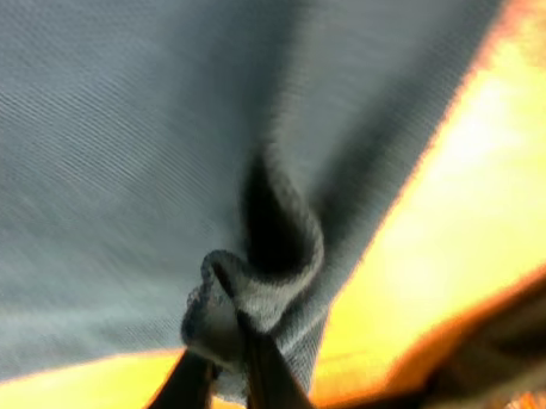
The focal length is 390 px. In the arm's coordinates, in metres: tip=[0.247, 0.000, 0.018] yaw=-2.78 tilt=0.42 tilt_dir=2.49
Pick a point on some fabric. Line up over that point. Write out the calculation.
Fabric: pixel (104, 134)
Going straight down, the gripper lands at: (207, 254)
Gap right in the image ≈ -0.020 m
Gap up in the image ≈ 0.045 m
Image right, in the arm's axes = (cos(yaw), sin(yaw)) = (cos(-2.78), sin(-2.78)) = (-0.935, -0.354)
Image up, in the arm's axes = (-sin(yaw), cos(yaw)) = (0.354, -0.935)
Move = gap right · image right + gap up · image up = -0.020 · (-0.935, -0.354) + 0.045 · (0.354, -0.935) = (0.035, -0.035) m
Goal = tip + move = (0.247, 0.000) + (0.035, -0.035) = (0.282, -0.035) m
Length of the move = √(0.035² + (-0.035)²) = 0.049 m
Lined up already (within 0.02 m)? 0.049 ≥ 0.02, so no
